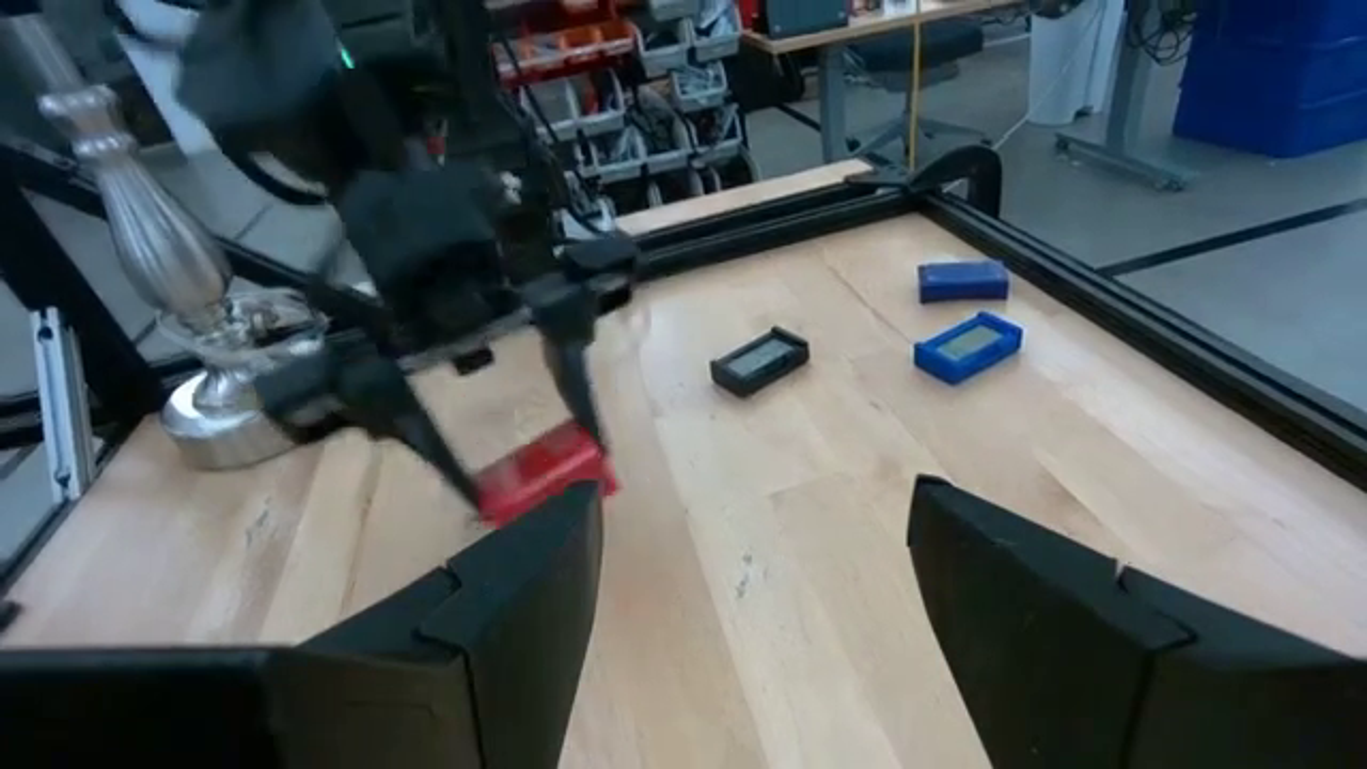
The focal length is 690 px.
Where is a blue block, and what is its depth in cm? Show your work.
Location: (951, 278)
Opposite edges: (918, 283), (1006, 279)
Span in the image = sqrt((1006 - 918)^2 + (283 - 279)^2) = 88 px
True span: about 5.9 cm
Distance from the camera = focal length * true span / span in the image = 690 * 5.9 / 88 = 46.3 cm
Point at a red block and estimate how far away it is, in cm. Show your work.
Location: (562, 460)
Opposite edges: (482, 489), (601, 454)
Span in the image = sqrt((601 - 482)^2 + (489 - 454)^2) = 124 px
True span: about 5.4 cm
Distance from the camera = focal length * true span / span in the image = 690 * 5.4 / 124 = 30.0 cm
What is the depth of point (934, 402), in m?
0.415
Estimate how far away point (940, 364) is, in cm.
42.8
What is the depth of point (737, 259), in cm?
62.1
